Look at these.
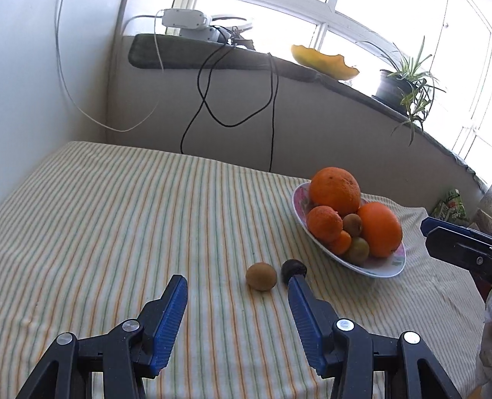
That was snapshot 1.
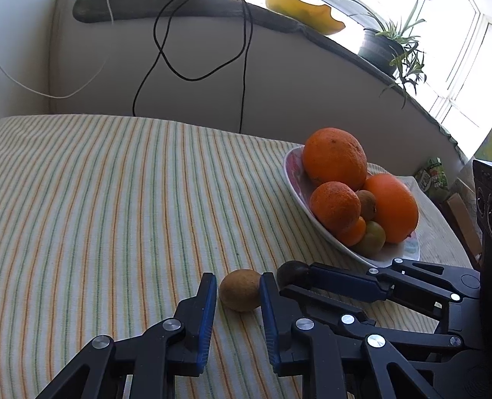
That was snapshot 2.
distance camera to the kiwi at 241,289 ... 11.8 centimeters
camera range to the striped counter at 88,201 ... 14.5 centimeters
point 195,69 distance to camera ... 38.5 centimeters
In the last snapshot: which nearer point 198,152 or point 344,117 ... Point 198,152
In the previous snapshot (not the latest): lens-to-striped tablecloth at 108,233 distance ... 20.0 centimeters
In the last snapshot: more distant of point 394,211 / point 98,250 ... Point 394,211
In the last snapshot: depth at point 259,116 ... 49.3 centimeters
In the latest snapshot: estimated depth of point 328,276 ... 14.1 centimeters
